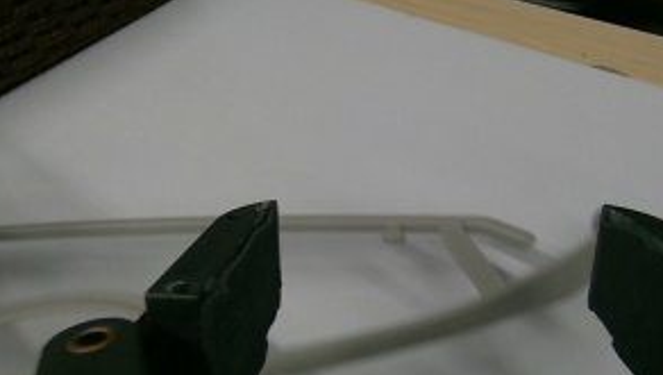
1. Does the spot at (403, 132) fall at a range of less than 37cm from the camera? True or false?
true
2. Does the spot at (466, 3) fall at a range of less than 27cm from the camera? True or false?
false
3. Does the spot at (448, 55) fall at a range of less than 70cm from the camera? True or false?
true
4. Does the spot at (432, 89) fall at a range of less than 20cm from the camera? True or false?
false
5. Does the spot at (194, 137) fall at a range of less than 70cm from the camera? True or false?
true
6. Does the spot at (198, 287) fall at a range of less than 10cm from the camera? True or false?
true
